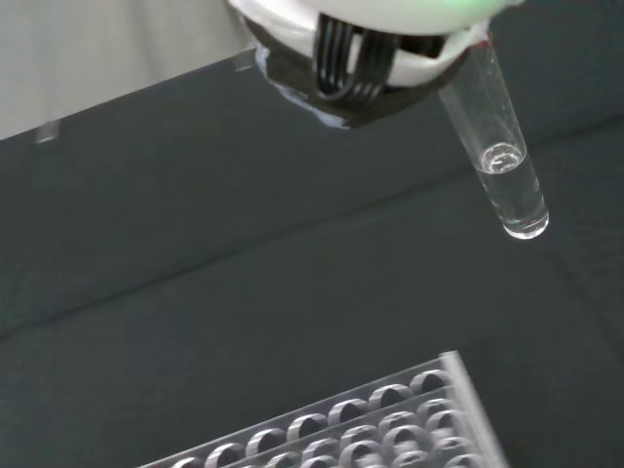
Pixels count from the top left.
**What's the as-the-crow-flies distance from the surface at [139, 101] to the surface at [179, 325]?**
That's roughly 14.4 inches.

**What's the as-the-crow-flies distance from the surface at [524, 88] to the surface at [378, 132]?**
That's roughly 5.7 inches.

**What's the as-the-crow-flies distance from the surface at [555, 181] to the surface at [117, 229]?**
That's roughly 16.2 inches.

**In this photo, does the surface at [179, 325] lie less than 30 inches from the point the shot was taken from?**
yes

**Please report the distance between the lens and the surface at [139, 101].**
Close to 29.6 inches.

